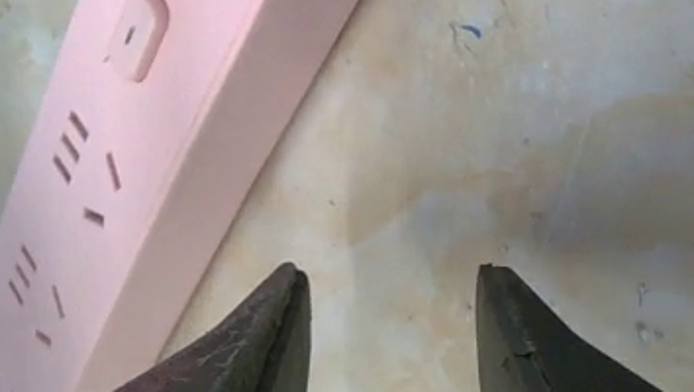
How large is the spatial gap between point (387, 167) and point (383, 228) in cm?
1.3

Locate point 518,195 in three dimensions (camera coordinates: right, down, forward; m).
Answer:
(0.031, 0.000, 0.153)

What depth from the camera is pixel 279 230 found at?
0.193m

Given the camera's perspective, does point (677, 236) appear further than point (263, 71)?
No

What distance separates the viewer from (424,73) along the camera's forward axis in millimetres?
159

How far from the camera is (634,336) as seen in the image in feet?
0.474

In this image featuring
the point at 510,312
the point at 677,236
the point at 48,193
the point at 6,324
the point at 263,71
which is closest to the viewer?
the point at 510,312

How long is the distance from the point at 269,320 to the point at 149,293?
0.086 meters

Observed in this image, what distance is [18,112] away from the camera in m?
0.248

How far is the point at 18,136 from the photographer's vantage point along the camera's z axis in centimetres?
25.1

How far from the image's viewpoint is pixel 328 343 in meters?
0.192

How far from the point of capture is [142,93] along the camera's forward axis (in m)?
0.166

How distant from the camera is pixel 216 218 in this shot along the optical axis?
18.8 centimetres

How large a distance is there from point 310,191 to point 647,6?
3.26 inches

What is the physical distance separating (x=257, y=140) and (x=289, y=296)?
0.181 feet

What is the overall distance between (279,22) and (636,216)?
2.76 inches

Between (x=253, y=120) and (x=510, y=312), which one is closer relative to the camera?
(x=510, y=312)

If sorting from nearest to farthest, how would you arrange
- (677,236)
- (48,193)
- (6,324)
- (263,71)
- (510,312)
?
1. (510,312)
2. (677,236)
3. (263,71)
4. (48,193)
5. (6,324)

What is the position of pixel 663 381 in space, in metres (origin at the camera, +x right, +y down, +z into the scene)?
(0.055, 0.032, 0.143)

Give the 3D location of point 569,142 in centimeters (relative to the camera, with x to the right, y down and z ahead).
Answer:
(3.9, -0.9, 14.4)

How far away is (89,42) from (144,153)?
2.6 centimetres

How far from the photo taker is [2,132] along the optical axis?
25.5 centimetres

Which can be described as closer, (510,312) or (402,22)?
(510,312)
